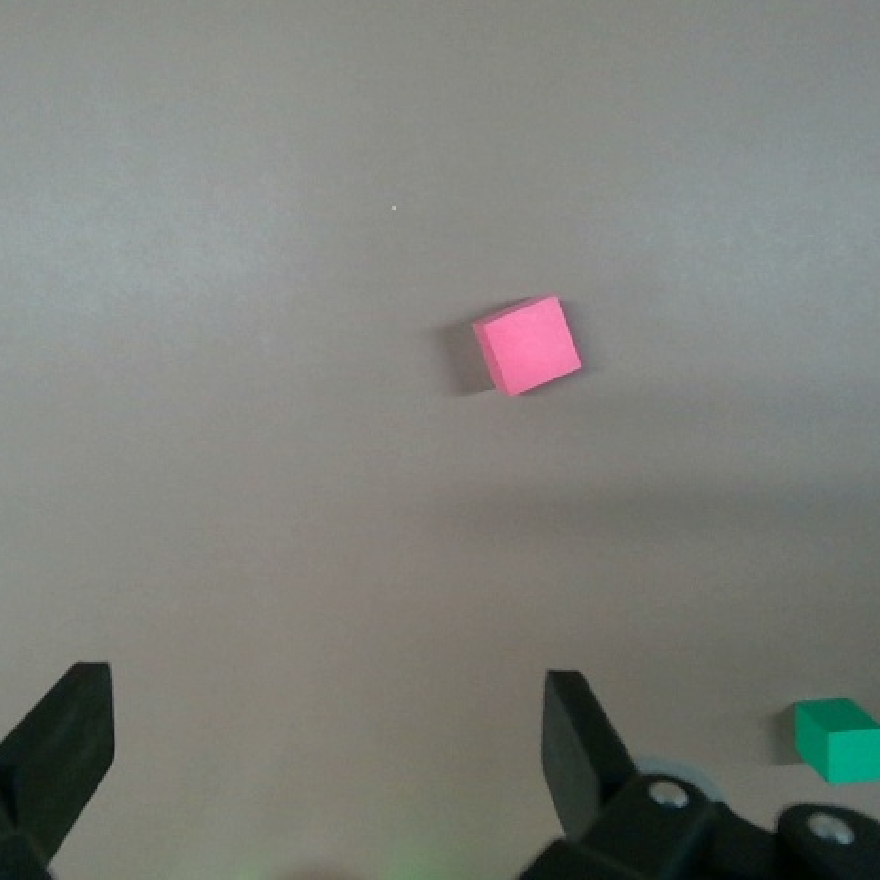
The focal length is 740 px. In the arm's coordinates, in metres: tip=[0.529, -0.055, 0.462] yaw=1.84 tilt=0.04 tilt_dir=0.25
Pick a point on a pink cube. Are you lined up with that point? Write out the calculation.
Pink cube: pixel (528, 341)
Spot straight below the gripper: (363, 437)
Error right in the image ≈ 0.128 m
Error up in the image ≈ 0.080 m
Image right, in the arm's axes = (cos(yaw), sin(yaw)) = (cos(1.84), sin(1.84)) = (-0.266, 0.964)
Image up, in the arm's axes = (-sin(yaw), cos(yaw)) = (-0.964, -0.266)
Move = error right * image right + error up * image up = 0.128 * (-0.266, 0.964) + 0.080 * (-0.964, -0.266) = (-0.111, 0.102) m
New position = tip + move = (0.529, -0.055) + (-0.111, 0.102) = (0.418, 0.047) m
Length of the move = sqrt((-0.111)^2 + 0.102^2) = 0.151 m
Lined up (within 0.02 m)? 0.151 >= 0.02, so no
